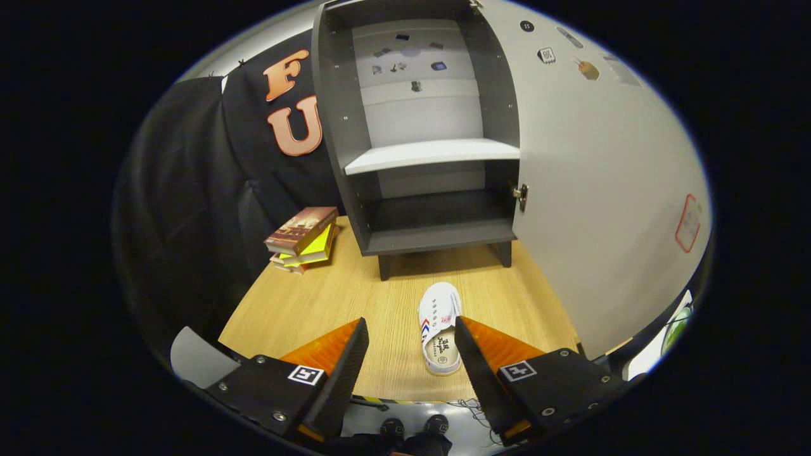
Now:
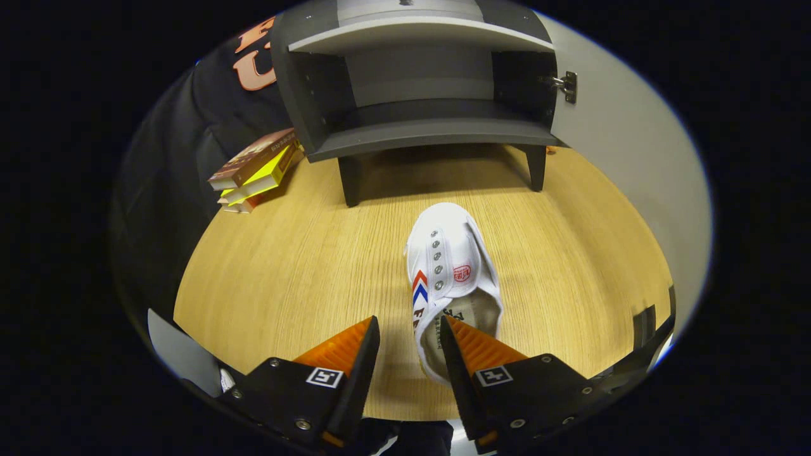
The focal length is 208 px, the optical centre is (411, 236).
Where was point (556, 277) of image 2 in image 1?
[510, 322]
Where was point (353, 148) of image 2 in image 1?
[390, 251]
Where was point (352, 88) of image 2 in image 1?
[379, 183]
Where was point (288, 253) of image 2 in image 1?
[342, 307]
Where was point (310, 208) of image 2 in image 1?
[354, 278]
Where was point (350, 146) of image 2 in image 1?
[388, 250]
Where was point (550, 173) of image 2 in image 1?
[517, 252]
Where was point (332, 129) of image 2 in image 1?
[372, 228]
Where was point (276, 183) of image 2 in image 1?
[326, 257]
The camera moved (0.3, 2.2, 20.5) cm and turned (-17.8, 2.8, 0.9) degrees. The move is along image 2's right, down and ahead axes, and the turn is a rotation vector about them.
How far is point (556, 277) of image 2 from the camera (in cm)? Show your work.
Match in image 1: (510, 322)
Lens distortion: too large to triangulate
Depth ~ 21.5 cm
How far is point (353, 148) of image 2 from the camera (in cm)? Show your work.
Match in image 1: (390, 251)
Lens distortion: too large to triangulate
Depth ~ 23.0 cm
